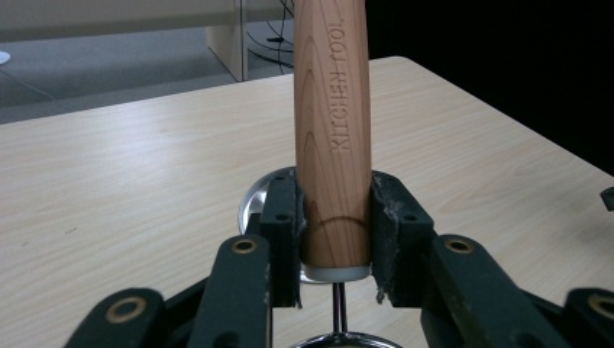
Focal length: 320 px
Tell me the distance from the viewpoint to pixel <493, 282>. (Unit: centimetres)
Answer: 5.9
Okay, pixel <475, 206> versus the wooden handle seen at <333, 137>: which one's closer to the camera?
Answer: wooden handle seen at <333, 137>
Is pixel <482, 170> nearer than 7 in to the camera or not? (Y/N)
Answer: N
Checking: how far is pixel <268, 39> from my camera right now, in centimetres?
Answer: 243.8
